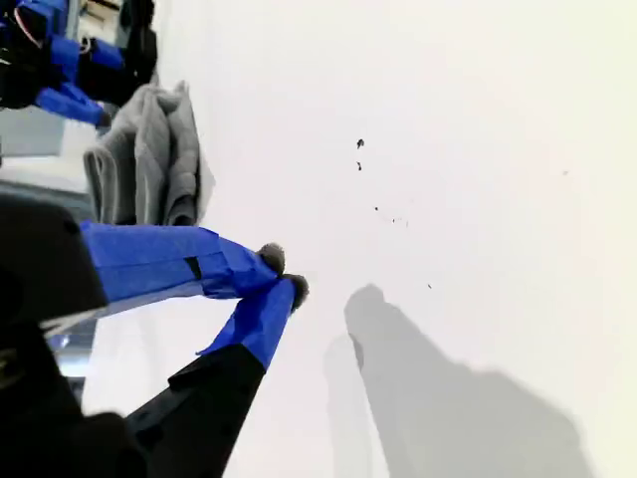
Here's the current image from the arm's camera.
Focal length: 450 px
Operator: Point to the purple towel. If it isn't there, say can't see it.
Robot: can't see it
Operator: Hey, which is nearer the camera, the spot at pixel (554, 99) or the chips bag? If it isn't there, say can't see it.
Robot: can't see it
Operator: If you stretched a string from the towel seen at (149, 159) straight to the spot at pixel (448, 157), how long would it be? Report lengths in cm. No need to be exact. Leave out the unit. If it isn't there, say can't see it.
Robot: 27
